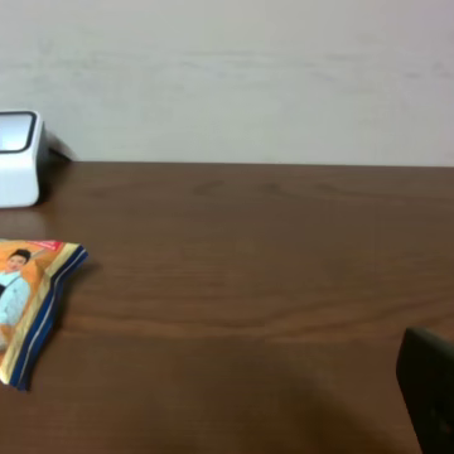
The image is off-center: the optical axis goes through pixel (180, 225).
Relative to the point where the closed fingertips meet, find the position of the white barcode scanner along the camera axes x right, y down, z forward. Give the answer in cm. (-20.0, -11.4, 37.3)
